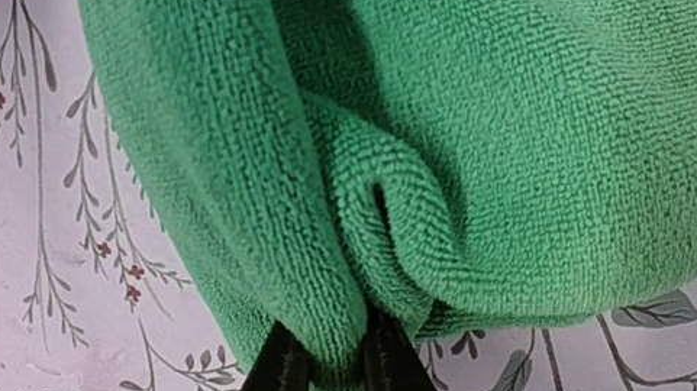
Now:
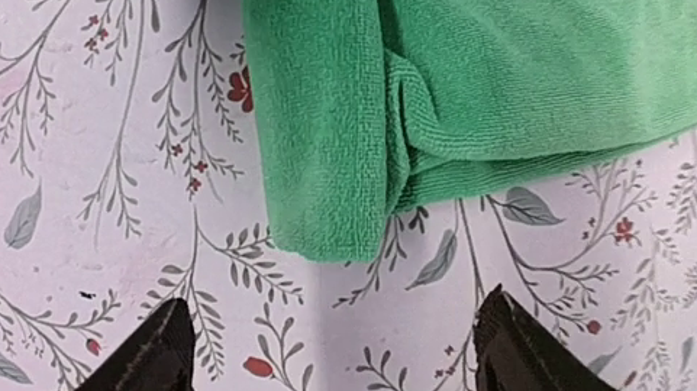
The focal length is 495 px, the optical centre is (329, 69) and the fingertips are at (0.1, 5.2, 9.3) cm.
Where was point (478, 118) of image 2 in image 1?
[552, 234]
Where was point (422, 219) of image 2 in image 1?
[474, 340]
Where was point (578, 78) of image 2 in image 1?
out of view
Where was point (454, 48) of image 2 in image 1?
[497, 83]
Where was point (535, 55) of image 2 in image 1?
[677, 71]
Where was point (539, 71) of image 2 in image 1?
[688, 109]
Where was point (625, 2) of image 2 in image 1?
out of view
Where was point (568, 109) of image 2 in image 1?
out of view
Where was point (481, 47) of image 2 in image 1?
[557, 75]
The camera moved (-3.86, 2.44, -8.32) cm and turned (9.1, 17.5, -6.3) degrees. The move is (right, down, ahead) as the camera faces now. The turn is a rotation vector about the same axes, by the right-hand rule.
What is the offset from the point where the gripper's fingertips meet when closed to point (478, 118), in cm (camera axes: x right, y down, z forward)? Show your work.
In image 1: (552, 234)
Lens distortion: significant, but it mostly cancels in the depth
Without the rotation = (552, 234) rotated by (-9.1, -17.5, 6.3) degrees = (374, 325)
Shift in y = 325 - 118 = 207 px
Pixels from centre = 325 - 69 = 256 px
Depth = (focal length · move down - pixels from centre · move ahead) / shift = (495 · 2.44 - 256 · (-8.32)) / 207 = (1207.8 - (-2129.92)) / 207 = 3337.72 / 207 = 16.1 cm
Right of the camera ≈ 5.0 cm
Down from the camera ≈ 1.6 cm
Offset = (right, down, depth) - fingertips = (5.0, 1.6, 16.1) - (0.1, 5.2, 9.3) = (4.9, -3.6, 6.8) cm
Between the fingers? no
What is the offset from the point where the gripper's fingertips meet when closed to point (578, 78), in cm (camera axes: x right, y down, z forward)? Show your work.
In image 1: out of view, so can't triangulate
Depth by eye ≈ 16.7 cm
Right of the camera ≈ 9.2 cm
Down from the camera ≈ 0.4 cm
Offset = (right, down, depth) - fingertips = (9.2, 0.4, 16.7) - (0.1, 5.2, 9.3) = (9.1, -4.8, 7.4) cm
Between the fingers? no
